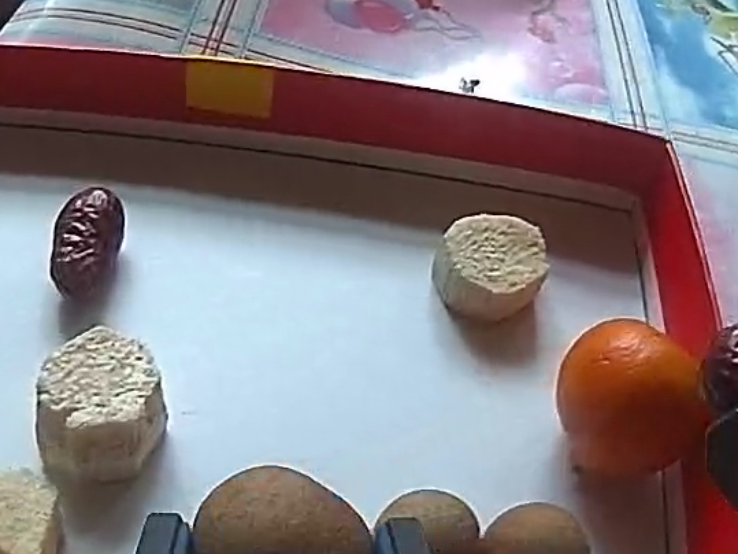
Prompt: The orange fruit at (627, 386) and the pale round slice at (490, 262): distance in centimetres?
Response: ~5.1cm

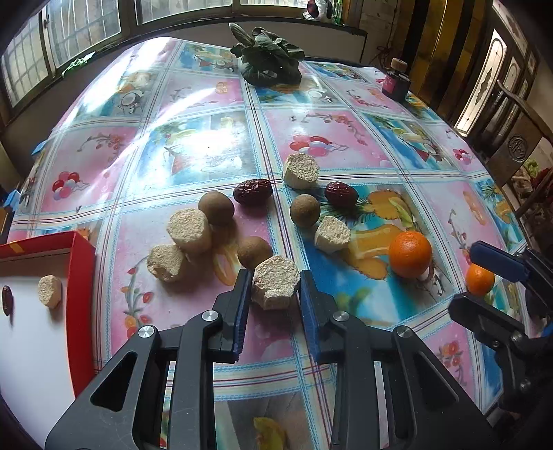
Prompt: The dark date at (252, 192) and the beige chunk at (275, 280): distance in centimetres?
Response: ~7.1cm

